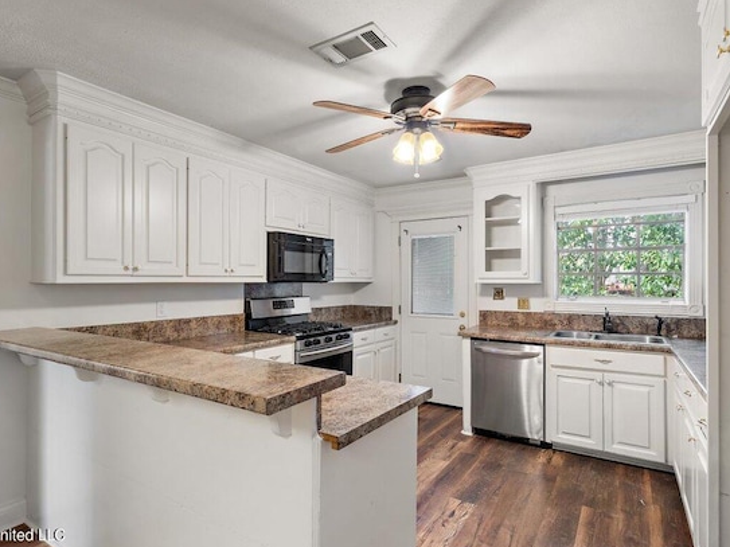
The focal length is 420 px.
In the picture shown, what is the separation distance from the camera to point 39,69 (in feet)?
7.07

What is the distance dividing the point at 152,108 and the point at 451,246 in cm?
296

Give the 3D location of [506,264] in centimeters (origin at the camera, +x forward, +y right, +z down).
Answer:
(393, 134, -9)

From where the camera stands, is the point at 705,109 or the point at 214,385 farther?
the point at 705,109

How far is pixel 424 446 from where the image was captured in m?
3.29

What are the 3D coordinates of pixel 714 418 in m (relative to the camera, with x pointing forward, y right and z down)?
(1.49, 1.27, 0.53)

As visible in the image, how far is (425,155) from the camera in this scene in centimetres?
246

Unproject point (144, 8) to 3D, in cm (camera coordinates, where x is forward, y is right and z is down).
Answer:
(168, -86, -104)

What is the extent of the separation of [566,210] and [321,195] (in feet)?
7.39

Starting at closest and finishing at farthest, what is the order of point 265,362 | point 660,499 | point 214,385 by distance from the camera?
1. point 214,385
2. point 265,362
3. point 660,499

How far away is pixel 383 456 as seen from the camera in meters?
1.34

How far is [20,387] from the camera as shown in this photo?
2.35 m

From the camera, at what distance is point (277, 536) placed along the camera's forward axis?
117 centimetres

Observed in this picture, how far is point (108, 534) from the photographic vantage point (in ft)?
5.69

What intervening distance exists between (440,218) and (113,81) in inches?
122

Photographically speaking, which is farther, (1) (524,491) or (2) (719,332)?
(1) (524,491)

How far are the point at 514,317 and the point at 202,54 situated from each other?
128 inches

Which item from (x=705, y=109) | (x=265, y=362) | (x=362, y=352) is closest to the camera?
(x=265, y=362)

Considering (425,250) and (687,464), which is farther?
(425,250)

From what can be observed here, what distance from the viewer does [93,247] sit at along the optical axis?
2.38 m

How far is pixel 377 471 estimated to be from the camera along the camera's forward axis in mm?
1307

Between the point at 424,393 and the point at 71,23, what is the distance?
2059 mm

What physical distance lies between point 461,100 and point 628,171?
6.97ft
